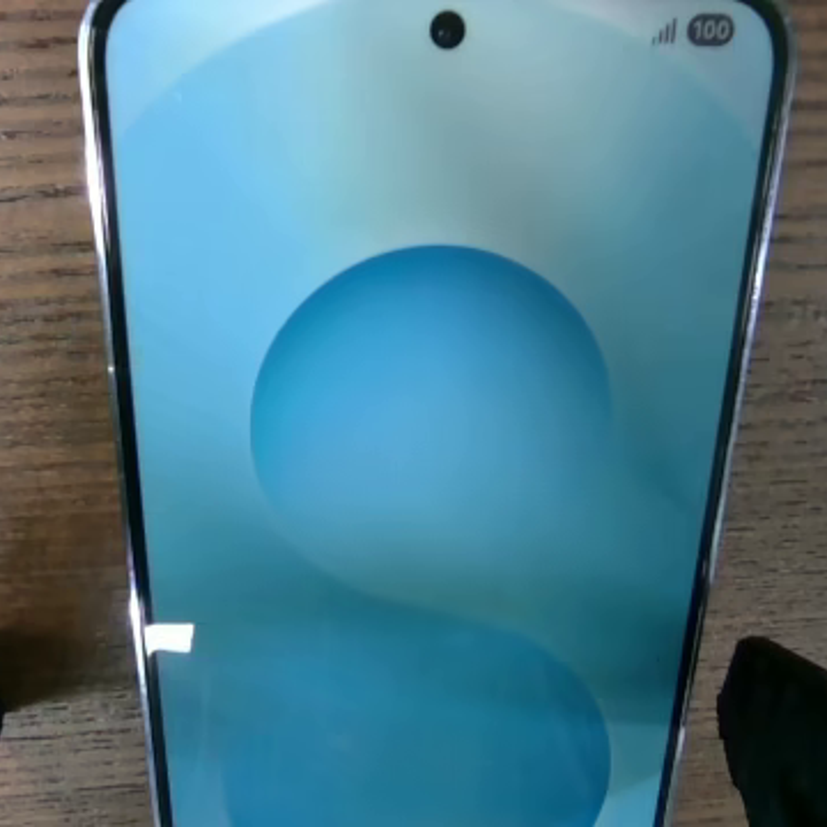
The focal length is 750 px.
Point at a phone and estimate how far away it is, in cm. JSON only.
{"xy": [435, 194], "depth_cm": 7.7}
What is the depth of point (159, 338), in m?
0.080
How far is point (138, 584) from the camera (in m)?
0.090
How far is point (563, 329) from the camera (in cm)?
8.2
